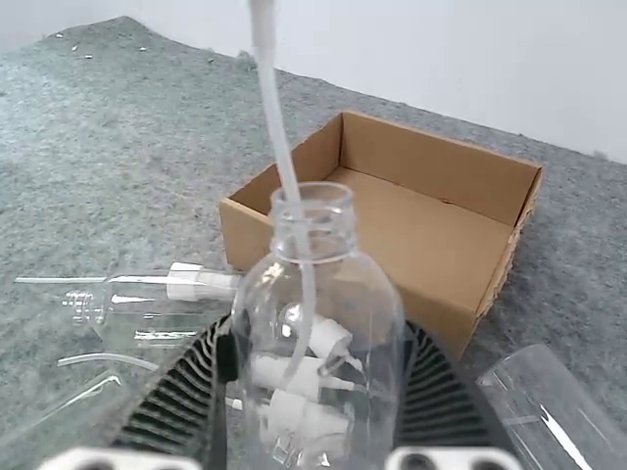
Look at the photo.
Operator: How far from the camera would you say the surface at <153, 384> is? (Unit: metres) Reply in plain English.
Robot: Along the camera's viewing axis, the surface at <153, 384> is 0.096 metres out.
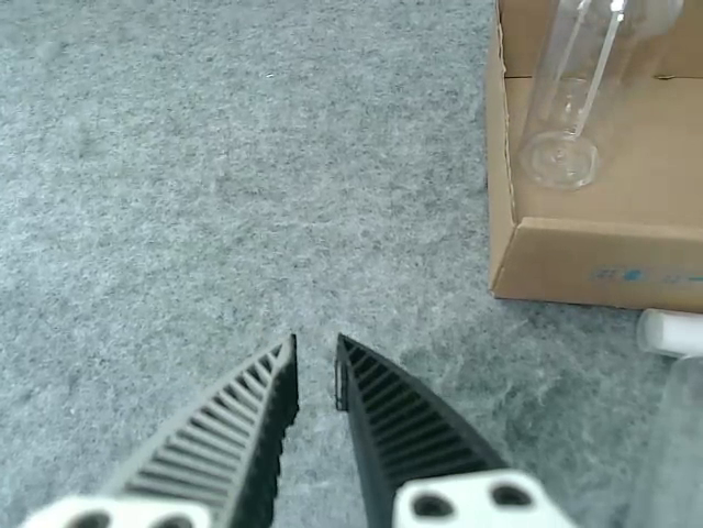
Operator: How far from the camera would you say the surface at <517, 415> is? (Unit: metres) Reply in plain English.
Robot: Along the camera's viewing axis, the surface at <517, 415> is 0.195 metres out.
